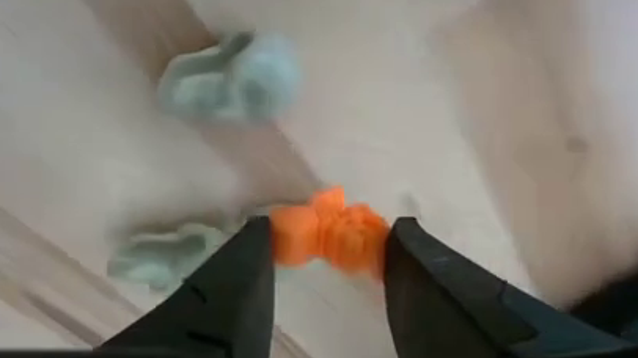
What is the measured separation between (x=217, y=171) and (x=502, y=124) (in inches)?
3.51

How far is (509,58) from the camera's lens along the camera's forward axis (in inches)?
5.92

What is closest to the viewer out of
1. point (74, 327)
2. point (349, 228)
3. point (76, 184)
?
point (349, 228)

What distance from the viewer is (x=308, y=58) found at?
0.13 metres

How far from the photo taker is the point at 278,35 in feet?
0.42

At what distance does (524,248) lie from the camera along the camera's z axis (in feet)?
0.65

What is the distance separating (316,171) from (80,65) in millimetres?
71

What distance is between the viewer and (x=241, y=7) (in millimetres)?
122

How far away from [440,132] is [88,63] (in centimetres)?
10.1

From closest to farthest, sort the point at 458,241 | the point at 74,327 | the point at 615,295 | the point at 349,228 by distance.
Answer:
the point at 349,228
the point at 74,327
the point at 458,241
the point at 615,295

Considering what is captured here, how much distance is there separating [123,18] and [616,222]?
0.19 metres

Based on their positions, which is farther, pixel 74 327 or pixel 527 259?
pixel 527 259

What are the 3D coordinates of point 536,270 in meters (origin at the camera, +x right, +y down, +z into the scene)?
(0.085, 0.036, 0.206)

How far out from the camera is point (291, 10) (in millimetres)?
125

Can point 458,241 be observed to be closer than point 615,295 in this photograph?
Yes

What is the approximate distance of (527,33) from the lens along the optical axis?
0.15 meters

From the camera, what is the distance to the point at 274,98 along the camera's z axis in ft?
0.41

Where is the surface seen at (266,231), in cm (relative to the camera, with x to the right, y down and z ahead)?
(-1.0, 1.0, 9.9)

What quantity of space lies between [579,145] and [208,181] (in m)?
0.12

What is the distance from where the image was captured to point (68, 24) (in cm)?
11.3

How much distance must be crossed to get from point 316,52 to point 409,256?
6.6 cm

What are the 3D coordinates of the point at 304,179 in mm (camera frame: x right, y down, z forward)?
(-5, 0, 154)

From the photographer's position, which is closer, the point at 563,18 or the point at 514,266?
the point at 563,18
